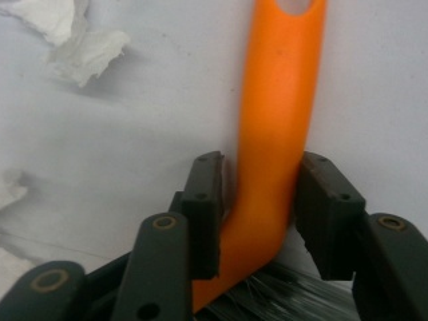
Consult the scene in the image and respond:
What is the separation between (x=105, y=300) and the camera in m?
0.062

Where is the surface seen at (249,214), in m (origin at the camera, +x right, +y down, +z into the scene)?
(0.011, 0.016, 0.088)

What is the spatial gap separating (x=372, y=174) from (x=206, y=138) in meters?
0.065

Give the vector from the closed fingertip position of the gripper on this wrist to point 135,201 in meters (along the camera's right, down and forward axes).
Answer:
(-0.046, 0.009, 0.001)

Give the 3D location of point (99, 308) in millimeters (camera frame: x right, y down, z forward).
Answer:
(-23, 30, 60)

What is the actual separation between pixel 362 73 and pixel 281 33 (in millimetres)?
43

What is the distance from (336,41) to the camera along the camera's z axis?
0.105 m

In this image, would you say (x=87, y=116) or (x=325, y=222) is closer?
(x=325, y=222)

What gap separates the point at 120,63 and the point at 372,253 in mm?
102

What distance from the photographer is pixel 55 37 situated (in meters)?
0.103

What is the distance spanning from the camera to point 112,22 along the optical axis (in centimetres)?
10.9

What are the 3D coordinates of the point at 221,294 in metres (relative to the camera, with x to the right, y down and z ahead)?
(0.003, 0.044, 0.094)

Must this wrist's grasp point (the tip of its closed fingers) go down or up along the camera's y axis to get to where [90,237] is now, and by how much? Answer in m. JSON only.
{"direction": "down", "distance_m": 0.023}

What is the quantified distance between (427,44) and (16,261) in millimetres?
173

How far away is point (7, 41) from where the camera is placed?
112mm

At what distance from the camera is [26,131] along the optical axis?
0.113m

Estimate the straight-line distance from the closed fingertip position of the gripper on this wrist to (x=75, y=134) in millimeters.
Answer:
70

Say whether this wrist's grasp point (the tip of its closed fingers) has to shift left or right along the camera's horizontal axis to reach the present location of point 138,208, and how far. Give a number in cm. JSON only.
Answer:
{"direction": "left", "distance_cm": 4.5}

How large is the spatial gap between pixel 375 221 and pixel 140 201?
80 mm

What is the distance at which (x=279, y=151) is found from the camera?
84 millimetres

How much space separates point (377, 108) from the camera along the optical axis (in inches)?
4.17

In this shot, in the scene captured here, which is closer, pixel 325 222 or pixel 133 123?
pixel 325 222

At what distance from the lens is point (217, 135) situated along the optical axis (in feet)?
0.360

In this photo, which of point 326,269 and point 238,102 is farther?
point 238,102

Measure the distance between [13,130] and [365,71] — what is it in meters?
0.134
